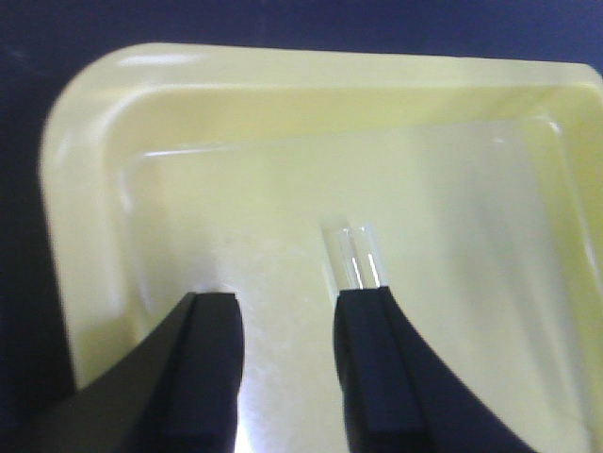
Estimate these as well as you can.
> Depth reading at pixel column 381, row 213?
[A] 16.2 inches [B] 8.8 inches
B
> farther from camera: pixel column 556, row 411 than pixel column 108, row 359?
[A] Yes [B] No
A
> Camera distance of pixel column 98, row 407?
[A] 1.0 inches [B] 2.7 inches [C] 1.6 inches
B
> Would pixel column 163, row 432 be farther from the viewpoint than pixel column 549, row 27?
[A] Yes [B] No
B
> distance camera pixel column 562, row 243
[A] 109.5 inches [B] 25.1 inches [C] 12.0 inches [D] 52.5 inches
C
